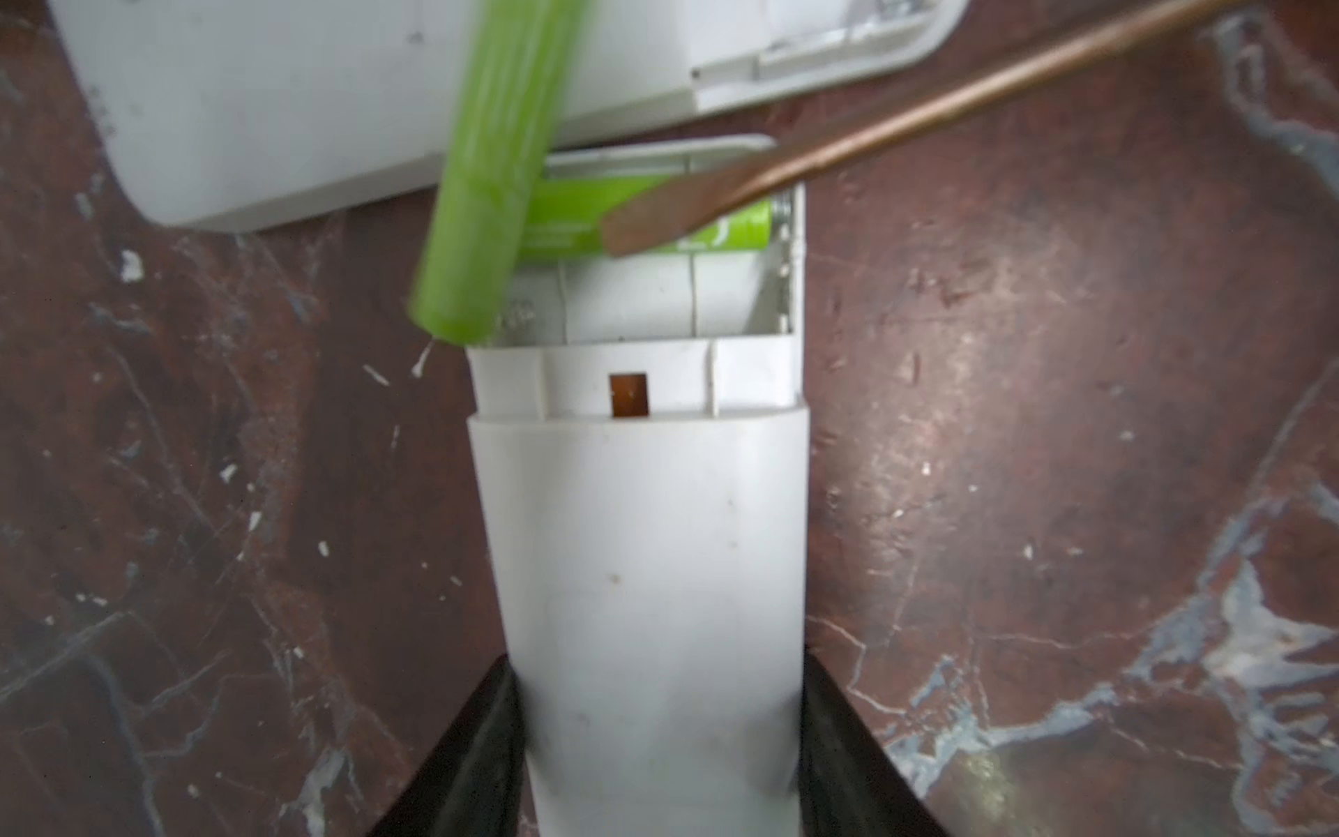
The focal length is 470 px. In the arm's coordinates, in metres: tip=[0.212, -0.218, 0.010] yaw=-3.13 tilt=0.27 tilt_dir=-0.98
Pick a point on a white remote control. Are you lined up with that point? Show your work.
White remote control: at (646, 552)
Spot straight below the gripper: (663, 688)
Gap right in the picture ≈ -0.001 m
Gap up in the picture ≈ 0.035 m
Picture right, in the arm's axes = (cos(yaw), sin(yaw)) = (cos(-3.13), sin(-3.13)) = (-1.000, -0.012)
Picture up, in the arm's axes = (-sin(yaw), cos(yaw)) = (0.012, -1.000)
Move = gap right × picture right + gap up × picture up = -0.001 × (-1.000, -0.012) + 0.035 × (0.012, -1.000) = (0.001, -0.035) m
Goal = tip + move = (0.212, -0.218) + (0.001, -0.035) = (0.213, -0.253) m
Length of the move = √(0.001² + (-0.035)²) = 0.035 m
Lined up (within 0.02 m)? 0.035 ≥ 0.02, so no
